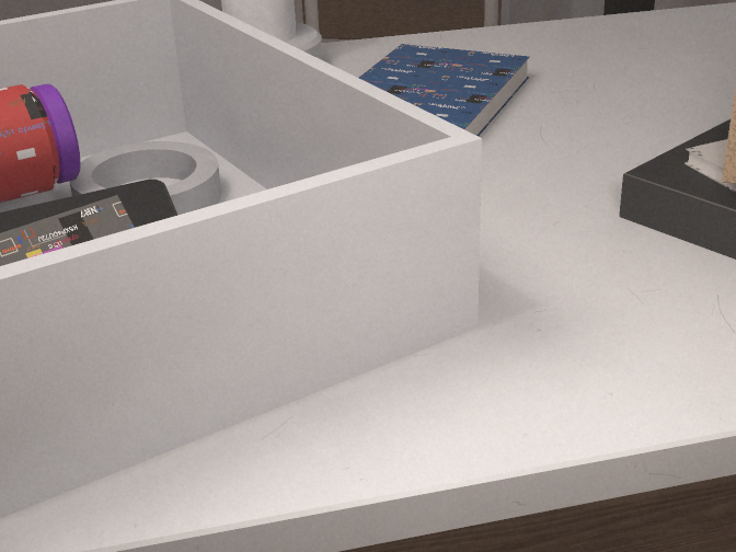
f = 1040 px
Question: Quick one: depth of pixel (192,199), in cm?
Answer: 74.0

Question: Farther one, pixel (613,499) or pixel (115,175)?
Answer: pixel (613,499)

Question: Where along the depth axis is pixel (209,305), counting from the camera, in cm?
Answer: 50.4

